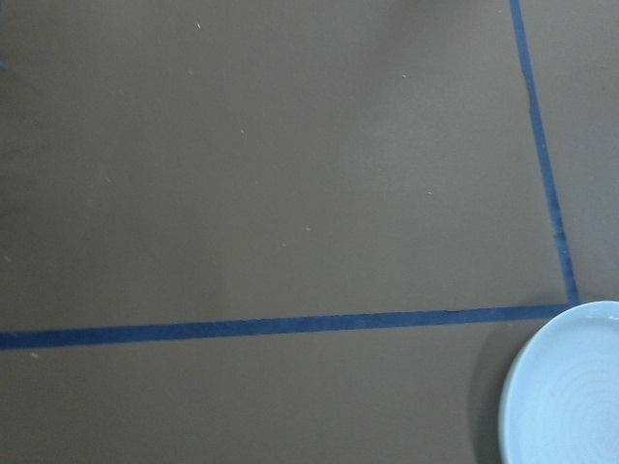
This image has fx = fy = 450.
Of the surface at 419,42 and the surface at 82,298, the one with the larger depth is the surface at 419,42.
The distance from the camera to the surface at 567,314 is 31.3 centimeters.
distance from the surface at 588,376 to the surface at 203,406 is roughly 26.9 centimeters
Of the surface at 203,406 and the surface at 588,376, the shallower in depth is the surface at 203,406.
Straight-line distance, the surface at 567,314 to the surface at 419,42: 23.3 centimeters.
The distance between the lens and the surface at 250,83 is 32.2 centimeters.
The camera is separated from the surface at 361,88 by 33.9 centimeters.
